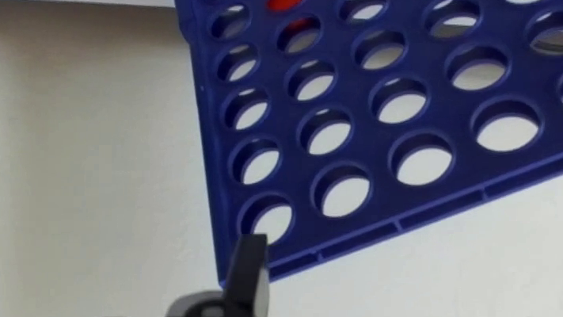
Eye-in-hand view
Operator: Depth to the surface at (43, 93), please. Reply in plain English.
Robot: In camera coordinates, the surface at (43, 93) has a depth of 41.7 centimeters.
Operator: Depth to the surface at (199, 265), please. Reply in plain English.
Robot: In camera coordinates, the surface at (199, 265) has a depth of 35.9 centimeters.
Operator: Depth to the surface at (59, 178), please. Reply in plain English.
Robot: In camera coordinates, the surface at (59, 178) has a depth of 38.0 centimeters.
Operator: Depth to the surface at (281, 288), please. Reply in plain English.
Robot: In camera coordinates, the surface at (281, 288) has a depth of 36.1 centimeters.
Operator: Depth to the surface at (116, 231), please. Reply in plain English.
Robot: In camera coordinates, the surface at (116, 231) has a depth of 36.4 centimeters.
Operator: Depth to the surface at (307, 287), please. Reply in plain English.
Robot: In camera coordinates, the surface at (307, 287) has a depth of 36.5 centimeters.
